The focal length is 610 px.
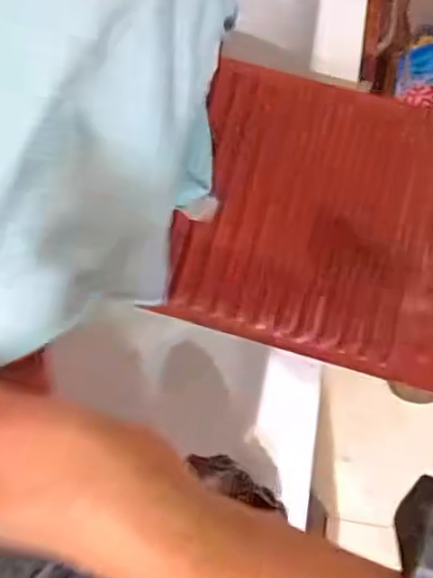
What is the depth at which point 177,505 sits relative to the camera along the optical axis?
0.24m

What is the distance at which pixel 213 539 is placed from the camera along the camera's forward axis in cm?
24.3

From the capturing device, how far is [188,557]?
23.8 centimetres

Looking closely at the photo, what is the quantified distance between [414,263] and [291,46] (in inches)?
10.40

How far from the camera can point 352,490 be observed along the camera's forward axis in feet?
4.21

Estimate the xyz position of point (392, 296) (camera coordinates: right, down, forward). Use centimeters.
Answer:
(12.9, 0.3, 44.6)

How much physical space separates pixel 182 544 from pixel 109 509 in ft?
0.10

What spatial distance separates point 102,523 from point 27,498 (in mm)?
28

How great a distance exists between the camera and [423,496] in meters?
0.23

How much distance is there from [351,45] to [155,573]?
16.73 inches

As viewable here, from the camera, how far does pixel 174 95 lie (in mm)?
329

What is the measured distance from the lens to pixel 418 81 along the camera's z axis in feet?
3.75

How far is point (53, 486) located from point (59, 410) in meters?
0.03

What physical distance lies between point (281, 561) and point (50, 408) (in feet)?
0.34

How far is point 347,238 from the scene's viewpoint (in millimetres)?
452

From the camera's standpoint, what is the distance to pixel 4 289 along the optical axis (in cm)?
24.9

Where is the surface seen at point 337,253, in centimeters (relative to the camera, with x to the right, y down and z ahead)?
(9.0, -2.9, 45.2)

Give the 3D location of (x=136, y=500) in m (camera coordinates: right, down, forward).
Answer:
(-0.028, 0.073, 0.240)
